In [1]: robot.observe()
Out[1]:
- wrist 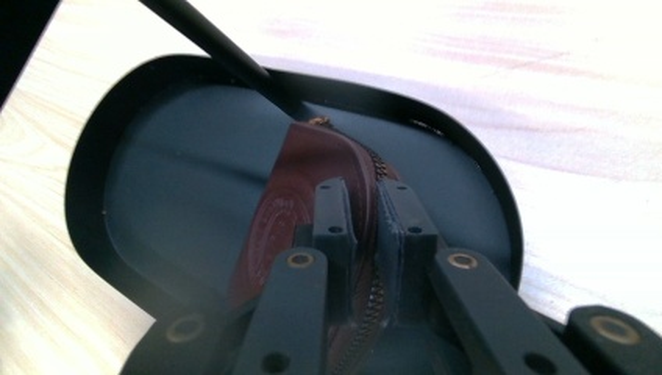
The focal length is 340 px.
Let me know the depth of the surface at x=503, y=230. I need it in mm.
~155 mm
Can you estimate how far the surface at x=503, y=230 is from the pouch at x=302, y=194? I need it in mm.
~94 mm
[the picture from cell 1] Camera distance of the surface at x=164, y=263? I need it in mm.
~228 mm
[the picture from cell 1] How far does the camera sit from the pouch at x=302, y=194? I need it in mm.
~161 mm
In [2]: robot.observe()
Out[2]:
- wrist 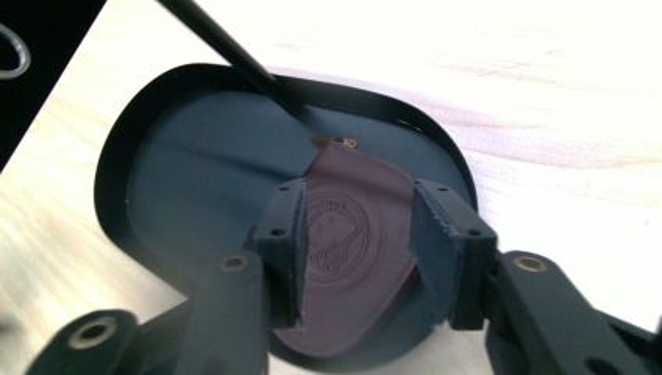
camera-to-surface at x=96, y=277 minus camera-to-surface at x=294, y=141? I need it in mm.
~41 mm
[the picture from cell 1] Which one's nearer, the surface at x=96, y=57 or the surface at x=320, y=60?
the surface at x=320, y=60
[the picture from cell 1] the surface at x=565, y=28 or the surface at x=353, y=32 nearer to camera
the surface at x=565, y=28
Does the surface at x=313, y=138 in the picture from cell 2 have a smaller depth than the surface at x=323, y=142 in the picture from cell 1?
no
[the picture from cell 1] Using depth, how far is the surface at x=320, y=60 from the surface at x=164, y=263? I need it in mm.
~171 mm
